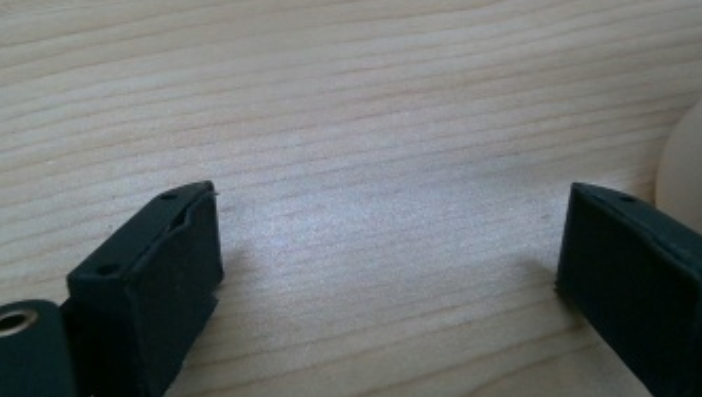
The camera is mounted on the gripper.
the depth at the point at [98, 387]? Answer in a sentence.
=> The point at [98, 387] sits 66 mm from the camera.
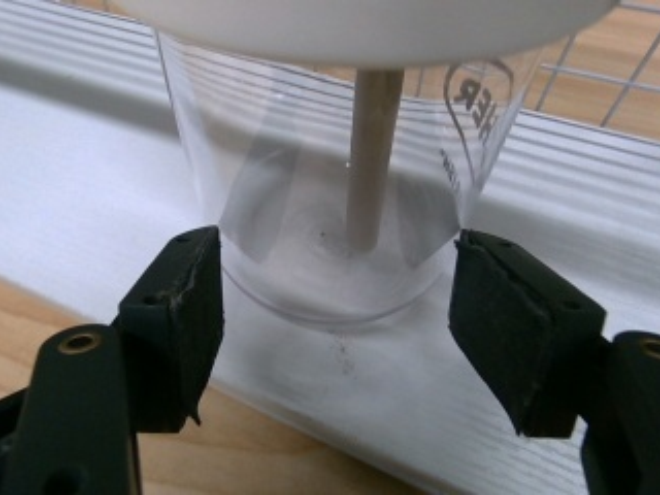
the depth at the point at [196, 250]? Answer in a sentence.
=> The point at [196, 250] sits 85 mm from the camera.
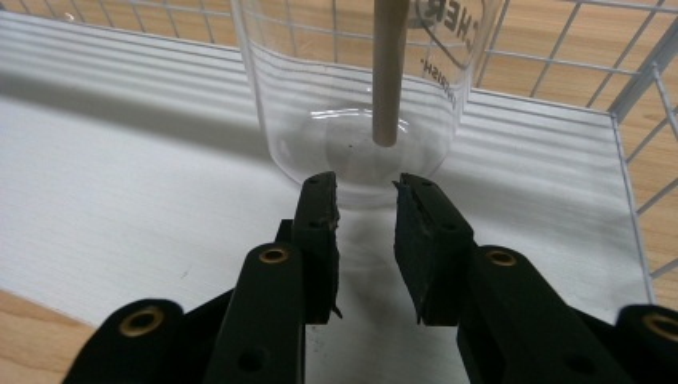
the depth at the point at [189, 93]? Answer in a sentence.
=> The point at [189, 93] sits 171 mm from the camera.
